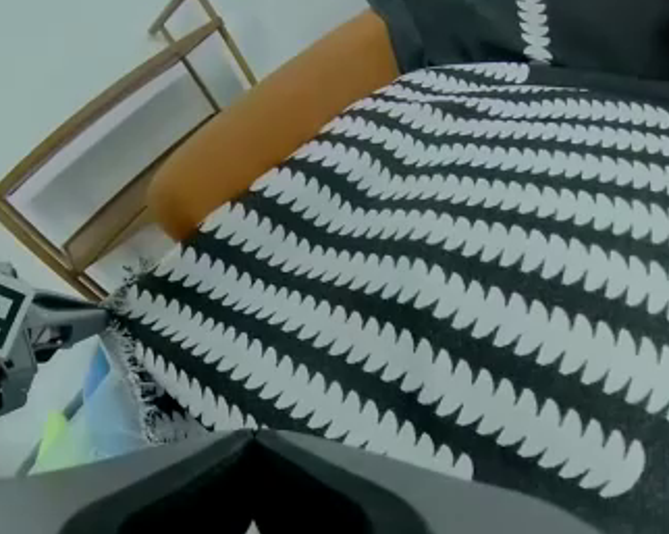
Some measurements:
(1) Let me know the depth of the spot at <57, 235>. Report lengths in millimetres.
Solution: 687 millimetres
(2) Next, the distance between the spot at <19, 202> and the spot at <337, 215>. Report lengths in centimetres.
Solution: 89.0 centimetres
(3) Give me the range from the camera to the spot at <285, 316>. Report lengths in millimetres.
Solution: 310 millimetres
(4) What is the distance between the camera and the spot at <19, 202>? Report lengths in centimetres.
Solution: 58.6 centimetres
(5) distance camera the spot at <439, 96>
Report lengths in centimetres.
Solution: 47.1 centimetres
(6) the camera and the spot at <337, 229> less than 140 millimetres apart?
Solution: no
